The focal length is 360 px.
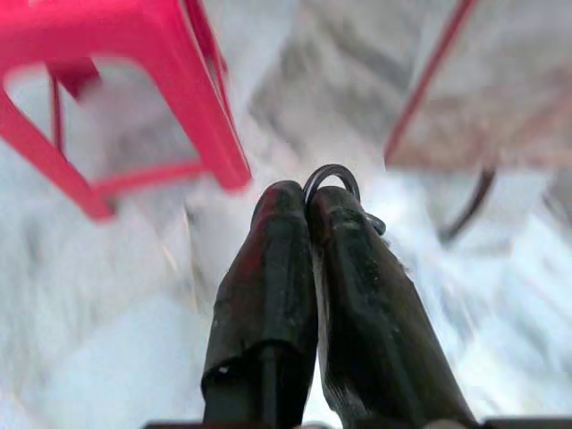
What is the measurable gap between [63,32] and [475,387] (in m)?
0.792

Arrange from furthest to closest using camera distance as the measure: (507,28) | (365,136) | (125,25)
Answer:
(365,136), (125,25), (507,28)

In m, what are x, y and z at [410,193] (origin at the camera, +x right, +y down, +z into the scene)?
(0.263, -0.030, 0.743)

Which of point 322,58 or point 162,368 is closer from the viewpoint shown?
point 162,368

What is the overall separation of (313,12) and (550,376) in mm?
923

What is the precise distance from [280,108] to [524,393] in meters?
0.730

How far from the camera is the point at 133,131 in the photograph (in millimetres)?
808

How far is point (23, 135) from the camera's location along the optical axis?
18.33 inches

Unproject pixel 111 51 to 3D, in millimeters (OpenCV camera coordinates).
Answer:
(-173, -157, 361)

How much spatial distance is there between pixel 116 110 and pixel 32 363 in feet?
1.776

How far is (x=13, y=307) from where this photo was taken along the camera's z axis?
67.5cm

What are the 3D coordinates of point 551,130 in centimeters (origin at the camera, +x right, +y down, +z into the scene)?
(29.2, -8.3, 38.8)

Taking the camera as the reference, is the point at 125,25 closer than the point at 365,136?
Yes

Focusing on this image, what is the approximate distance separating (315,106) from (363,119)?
112 millimetres

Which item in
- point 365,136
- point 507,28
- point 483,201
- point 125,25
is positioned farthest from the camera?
point 365,136

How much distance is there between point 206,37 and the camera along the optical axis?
72.4 centimetres

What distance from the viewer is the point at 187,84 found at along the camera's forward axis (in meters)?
0.436

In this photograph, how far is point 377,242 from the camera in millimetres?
67

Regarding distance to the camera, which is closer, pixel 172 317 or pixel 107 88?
pixel 172 317

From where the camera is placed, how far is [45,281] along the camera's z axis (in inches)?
27.09

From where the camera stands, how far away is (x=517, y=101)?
33.7 cm

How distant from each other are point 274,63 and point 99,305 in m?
0.639

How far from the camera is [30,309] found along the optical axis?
0.673 metres
